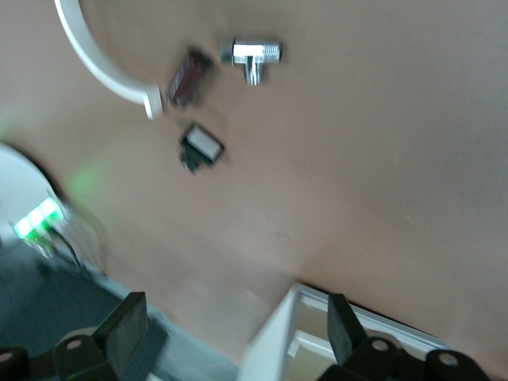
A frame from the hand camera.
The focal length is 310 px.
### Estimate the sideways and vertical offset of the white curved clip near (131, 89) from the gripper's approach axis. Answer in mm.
Shift 135 mm to the left and 166 mm up.

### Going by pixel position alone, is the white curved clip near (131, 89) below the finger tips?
No.

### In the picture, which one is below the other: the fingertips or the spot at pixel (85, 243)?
The fingertips appear below the spot at pixel (85, 243) in the picture.

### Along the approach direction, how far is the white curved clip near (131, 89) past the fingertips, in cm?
About 20.5 cm, forward only.

